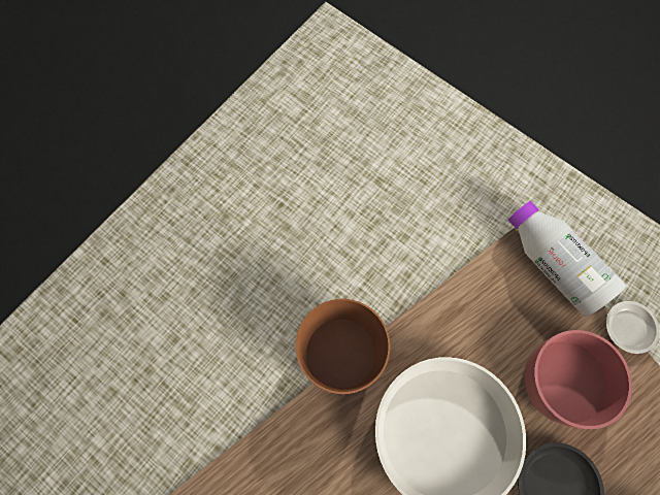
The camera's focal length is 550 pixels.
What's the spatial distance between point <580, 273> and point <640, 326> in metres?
0.099 m
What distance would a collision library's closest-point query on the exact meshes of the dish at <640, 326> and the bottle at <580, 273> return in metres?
0.012 m
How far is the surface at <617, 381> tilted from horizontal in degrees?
85 degrees
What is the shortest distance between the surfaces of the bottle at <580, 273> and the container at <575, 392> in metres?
0.019 m
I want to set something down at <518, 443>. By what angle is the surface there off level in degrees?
77 degrees
